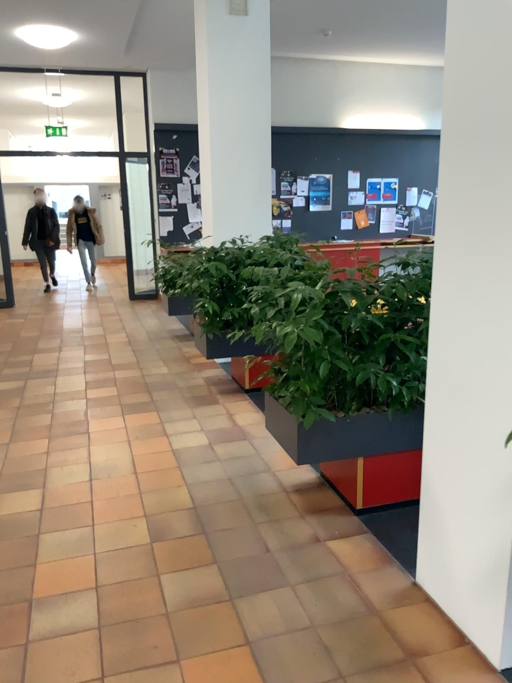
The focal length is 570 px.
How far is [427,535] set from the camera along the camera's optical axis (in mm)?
2226

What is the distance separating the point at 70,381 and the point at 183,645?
10.7 ft

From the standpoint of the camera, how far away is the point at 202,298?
182 inches

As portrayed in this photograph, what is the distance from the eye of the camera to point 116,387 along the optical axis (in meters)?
4.76

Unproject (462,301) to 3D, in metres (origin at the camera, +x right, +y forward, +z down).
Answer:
(0.68, 1.89, -0.13)

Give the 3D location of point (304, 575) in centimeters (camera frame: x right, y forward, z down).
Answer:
(20, 238, 97)

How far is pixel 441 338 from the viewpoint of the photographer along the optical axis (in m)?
2.01

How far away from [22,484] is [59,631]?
1301 mm

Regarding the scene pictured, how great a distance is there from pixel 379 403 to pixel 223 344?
83.7 inches

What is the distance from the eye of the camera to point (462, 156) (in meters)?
1.81

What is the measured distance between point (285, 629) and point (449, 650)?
0.57 metres

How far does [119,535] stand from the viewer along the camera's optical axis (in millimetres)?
2696

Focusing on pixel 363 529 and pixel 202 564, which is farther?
pixel 363 529

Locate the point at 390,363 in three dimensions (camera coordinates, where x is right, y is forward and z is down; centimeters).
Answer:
(66, 283, 11)

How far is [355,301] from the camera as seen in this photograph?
2.70 meters

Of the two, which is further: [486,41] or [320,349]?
[320,349]

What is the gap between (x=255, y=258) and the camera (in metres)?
3.11

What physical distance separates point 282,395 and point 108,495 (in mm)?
1138

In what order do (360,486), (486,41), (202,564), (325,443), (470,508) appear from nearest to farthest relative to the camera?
(486,41), (470,508), (202,564), (325,443), (360,486)

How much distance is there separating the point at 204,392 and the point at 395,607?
2.70 meters

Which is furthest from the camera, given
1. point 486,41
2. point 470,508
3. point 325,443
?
point 325,443

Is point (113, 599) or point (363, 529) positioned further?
point (363, 529)

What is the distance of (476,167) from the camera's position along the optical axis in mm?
1773
